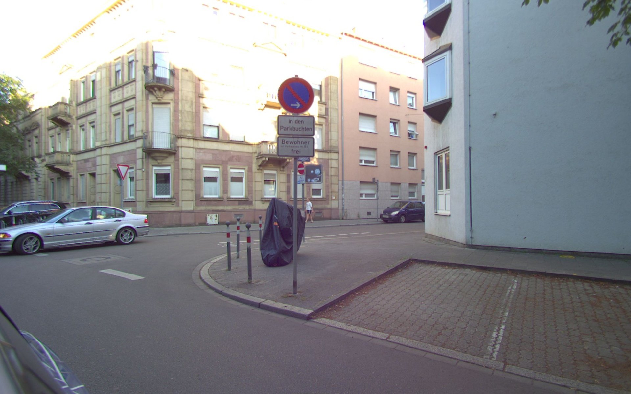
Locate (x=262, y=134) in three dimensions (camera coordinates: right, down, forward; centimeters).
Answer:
(-318, -398, 2183)

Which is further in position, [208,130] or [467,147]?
[208,130]

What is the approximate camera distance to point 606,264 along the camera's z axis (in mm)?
6979

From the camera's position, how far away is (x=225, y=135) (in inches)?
811

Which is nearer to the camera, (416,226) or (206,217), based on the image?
(206,217)

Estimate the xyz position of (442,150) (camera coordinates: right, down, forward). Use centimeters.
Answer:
(443, -149, 1098)

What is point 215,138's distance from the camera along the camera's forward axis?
20557 millimetres

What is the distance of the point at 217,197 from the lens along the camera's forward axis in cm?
2043

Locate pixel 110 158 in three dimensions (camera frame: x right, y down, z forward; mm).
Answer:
(-13236, -2387, 21652)

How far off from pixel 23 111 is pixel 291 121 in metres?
33.7

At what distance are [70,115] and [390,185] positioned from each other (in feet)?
84.3

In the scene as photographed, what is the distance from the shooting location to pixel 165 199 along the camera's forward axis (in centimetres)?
1860

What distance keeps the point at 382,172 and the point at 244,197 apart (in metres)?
12.3

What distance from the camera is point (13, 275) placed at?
682 cm

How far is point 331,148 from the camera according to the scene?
5.14 metres

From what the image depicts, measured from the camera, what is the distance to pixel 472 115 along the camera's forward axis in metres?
9.10

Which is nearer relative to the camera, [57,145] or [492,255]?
[492,255]

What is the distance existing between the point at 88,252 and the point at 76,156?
18.8m

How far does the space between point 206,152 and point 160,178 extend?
501 cm

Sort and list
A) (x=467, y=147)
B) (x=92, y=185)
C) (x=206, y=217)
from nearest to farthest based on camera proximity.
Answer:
(x=467, y=147)
(x=206, y=217)
(x=92, y=185)

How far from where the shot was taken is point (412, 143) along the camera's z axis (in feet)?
97.9

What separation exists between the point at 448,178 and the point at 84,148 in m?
24.8

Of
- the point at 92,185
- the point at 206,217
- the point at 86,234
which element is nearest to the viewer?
the point at 86,234
